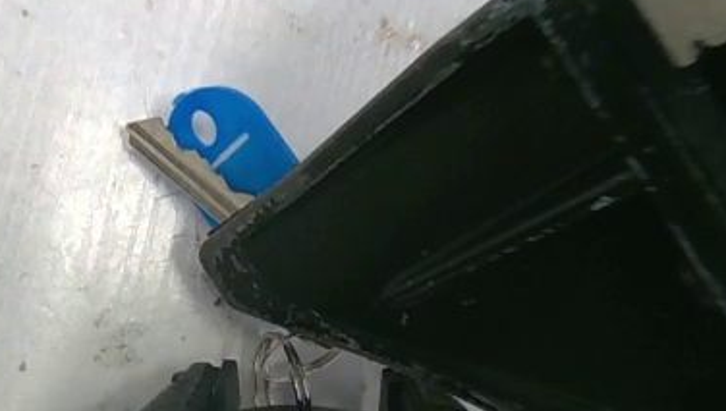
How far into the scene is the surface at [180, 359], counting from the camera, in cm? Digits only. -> 15
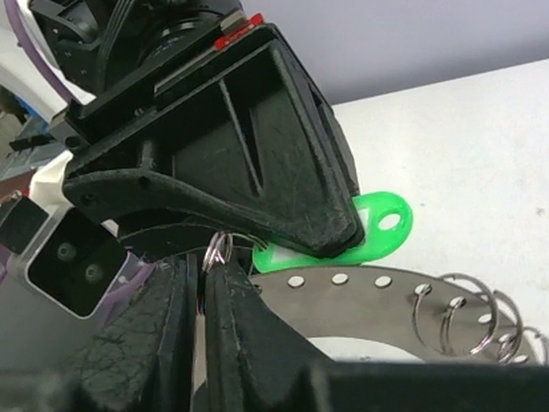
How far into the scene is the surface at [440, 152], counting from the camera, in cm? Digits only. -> 60
